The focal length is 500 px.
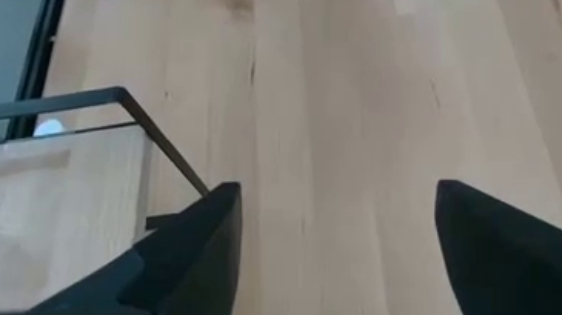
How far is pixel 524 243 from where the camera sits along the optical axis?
7.3 centimetres

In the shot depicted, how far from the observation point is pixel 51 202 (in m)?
0.29

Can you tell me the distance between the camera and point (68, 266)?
273mm

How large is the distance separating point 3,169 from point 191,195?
16.2cm

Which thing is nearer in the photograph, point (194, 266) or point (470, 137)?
point (194, 266)

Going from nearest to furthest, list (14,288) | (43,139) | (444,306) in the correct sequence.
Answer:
(14,288) → (43,139) → (444,306)

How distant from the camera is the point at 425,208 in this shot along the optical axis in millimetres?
389

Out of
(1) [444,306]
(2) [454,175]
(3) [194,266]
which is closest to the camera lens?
(3) [194,266]

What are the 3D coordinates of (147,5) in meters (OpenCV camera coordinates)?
(-0.153, -0.175, 0.554)

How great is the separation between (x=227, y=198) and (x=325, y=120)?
354 mm

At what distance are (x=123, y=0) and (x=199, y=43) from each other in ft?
0.42

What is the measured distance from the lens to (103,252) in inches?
10.69

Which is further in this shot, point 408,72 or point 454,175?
point 408,72

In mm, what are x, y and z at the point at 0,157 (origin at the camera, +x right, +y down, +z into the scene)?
(-176, -1, 314)

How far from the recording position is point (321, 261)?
39.0cm

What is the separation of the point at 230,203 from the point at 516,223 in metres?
0.05

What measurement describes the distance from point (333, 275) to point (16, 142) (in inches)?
9.48

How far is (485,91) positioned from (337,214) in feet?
0.55

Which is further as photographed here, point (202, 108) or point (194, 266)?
point (202, 108)

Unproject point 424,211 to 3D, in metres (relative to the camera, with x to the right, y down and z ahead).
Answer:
(0.112, 0.041, 0.388)

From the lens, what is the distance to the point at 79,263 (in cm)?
27.2

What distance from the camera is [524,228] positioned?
0.08 meters

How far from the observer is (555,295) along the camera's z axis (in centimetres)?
6.5
